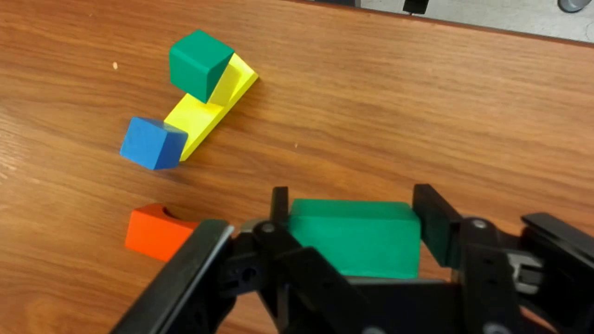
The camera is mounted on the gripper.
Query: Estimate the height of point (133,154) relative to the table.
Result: About 48 millimetres.
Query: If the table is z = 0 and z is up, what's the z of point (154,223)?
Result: About 35 millimetres.
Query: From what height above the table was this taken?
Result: About 265 millimetres.
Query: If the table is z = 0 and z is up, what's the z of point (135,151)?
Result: About 48 millimetres.
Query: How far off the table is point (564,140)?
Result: About 0 millimetres.
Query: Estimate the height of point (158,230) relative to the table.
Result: About 35 millimetres.
